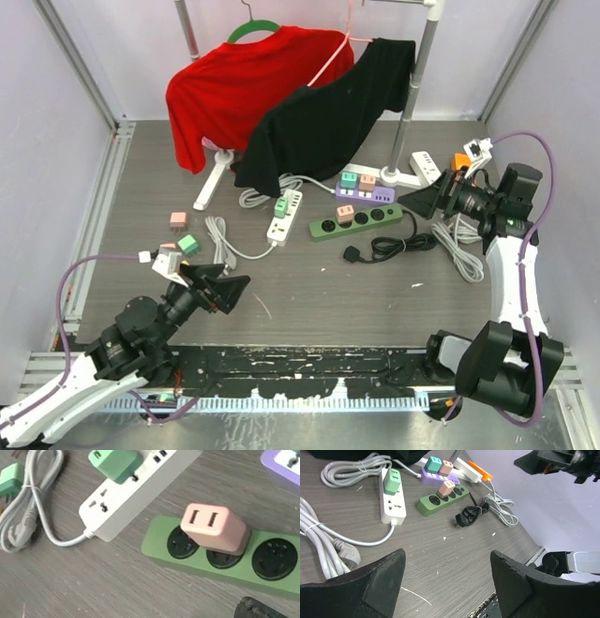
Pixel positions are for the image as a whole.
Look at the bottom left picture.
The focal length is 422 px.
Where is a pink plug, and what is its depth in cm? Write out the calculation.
Pixel: (212, 527)
Endpoints: (182, 520), (248, 536)
Span in the image = sqrt((248 - 182)**2 + (536 - 520)**2) = 68 px
Actual span ~ 5.6 cm
Distance from the camera = focal length * actual span / span in the image = 422 * 5.6 / 68 = 34.8 cm
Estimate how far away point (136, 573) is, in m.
0.46
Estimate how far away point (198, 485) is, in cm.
44.8
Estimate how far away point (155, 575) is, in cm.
44.1
